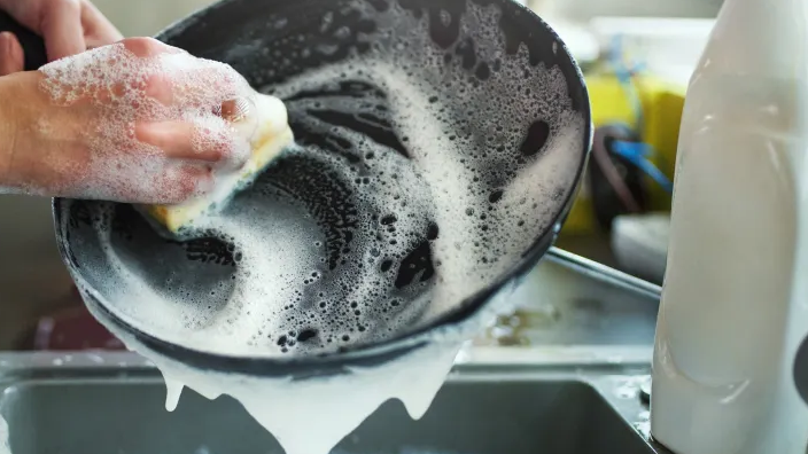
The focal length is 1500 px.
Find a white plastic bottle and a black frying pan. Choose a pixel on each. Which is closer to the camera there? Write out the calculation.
White plastic bottle: pixel (747, 234), depth ≈ 69.2 cm
Black frying pan: pixel (342, 174), depth ≈ 80.8 cm
Depths: 69.2 < 80.8
Answer: white plastic bottle
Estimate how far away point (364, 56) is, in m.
0.806
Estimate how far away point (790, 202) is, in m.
0.680
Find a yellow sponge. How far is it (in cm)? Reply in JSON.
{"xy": [237, 179], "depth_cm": 76.9}
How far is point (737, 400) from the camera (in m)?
0.713
